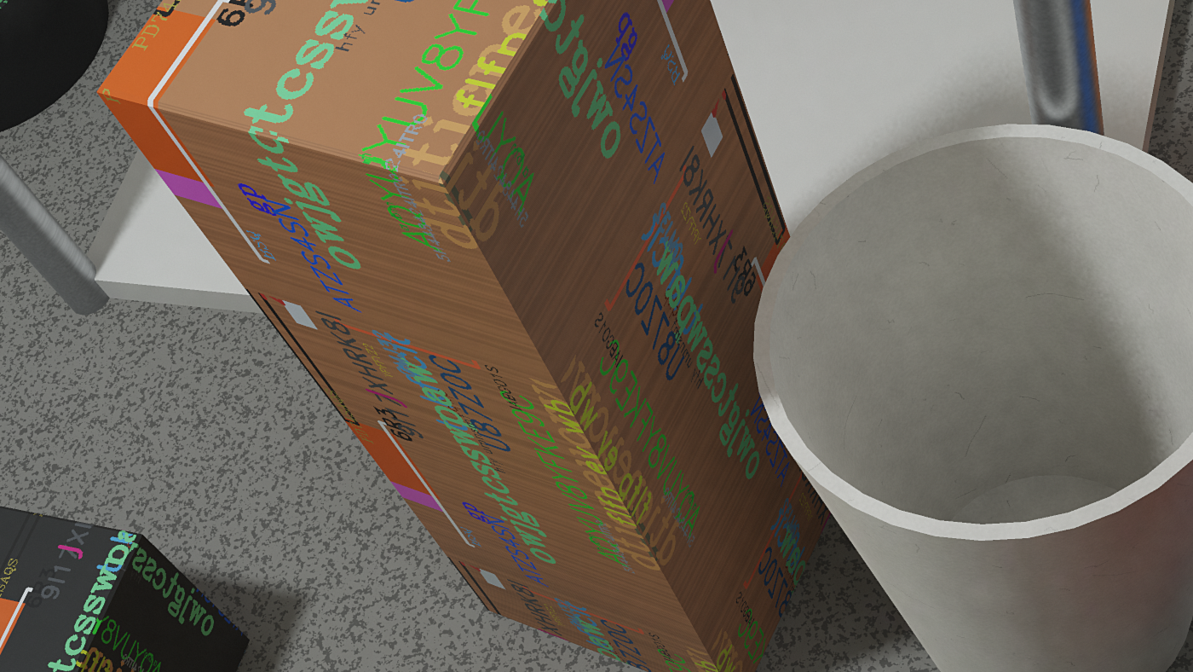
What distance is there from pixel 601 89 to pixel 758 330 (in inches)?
2.53

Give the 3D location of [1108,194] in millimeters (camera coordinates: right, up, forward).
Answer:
(96, 27, 363)

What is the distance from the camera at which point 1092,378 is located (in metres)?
0.409

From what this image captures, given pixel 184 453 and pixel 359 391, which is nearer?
pixel 359 391

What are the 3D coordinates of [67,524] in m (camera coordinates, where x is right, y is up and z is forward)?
(-0.121, -0.043, 0.442)

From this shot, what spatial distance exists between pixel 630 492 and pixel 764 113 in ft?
0.607

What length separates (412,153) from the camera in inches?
11.15

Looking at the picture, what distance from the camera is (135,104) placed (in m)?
0.308

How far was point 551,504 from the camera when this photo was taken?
378mm

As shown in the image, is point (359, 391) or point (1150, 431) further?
point (1150, 431)

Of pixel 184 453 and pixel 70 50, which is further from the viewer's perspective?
pixel 70 50

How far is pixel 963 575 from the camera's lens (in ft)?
1.106

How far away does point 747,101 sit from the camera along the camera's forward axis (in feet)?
1.709

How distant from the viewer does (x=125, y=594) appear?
17.04 inches

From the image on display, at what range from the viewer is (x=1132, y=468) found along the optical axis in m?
0.424

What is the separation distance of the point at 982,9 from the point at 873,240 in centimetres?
16.3

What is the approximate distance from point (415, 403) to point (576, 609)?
87 mm
